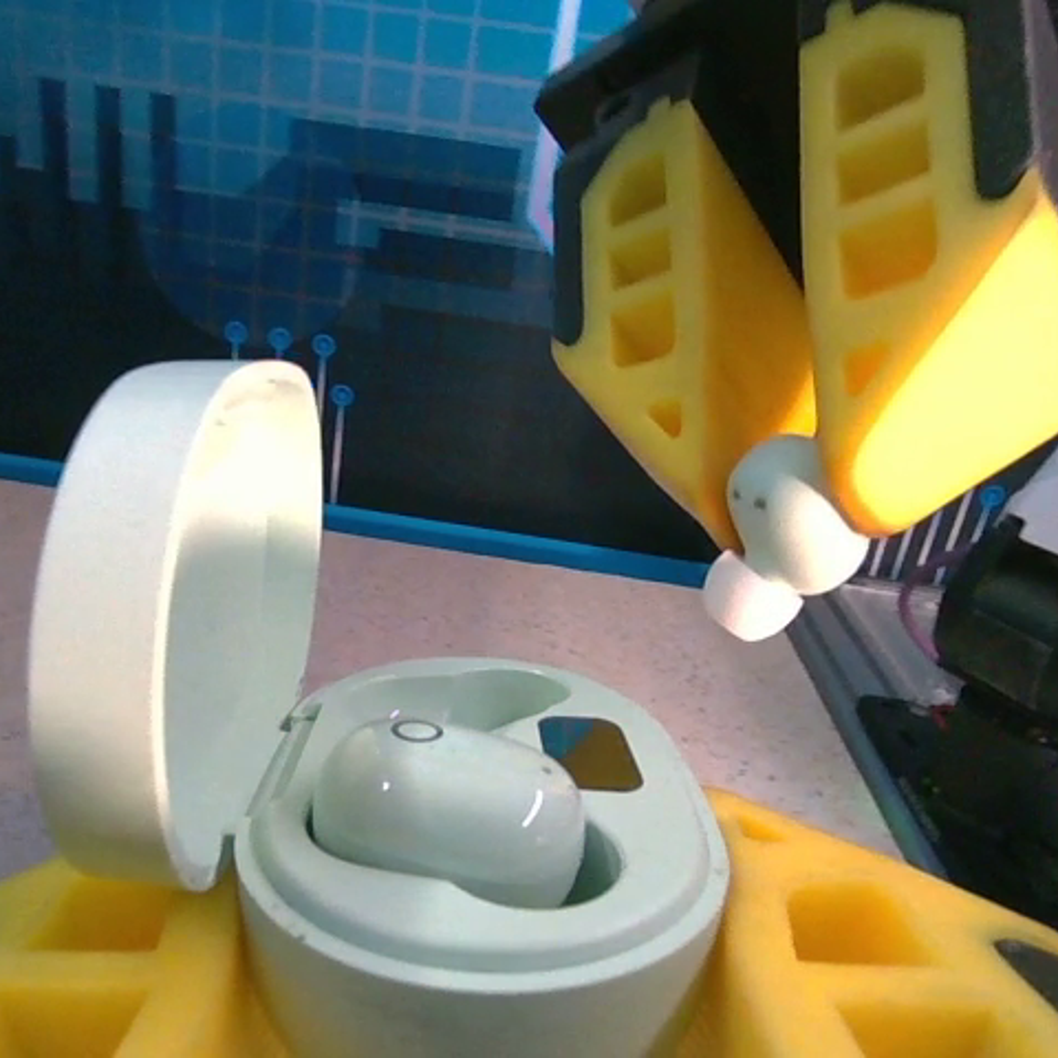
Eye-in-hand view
Operator: I'm curious how long the seated earbud is. Use millimeters. Number only.
Robot: 20
Operator: Let me check the distance from the seated earbud at x=446, y=814 to the open pale-green case at x=470, y=944. Use millimeters. Number only.
Robot: 10
Operator: How far does the open pale-green case lie from the point of view of this shot in millimeters? Number only.
Robot: 53
Operator: How far is the seated earbud from me, looking through this camera in millimeters? Number only.
Robot: 61
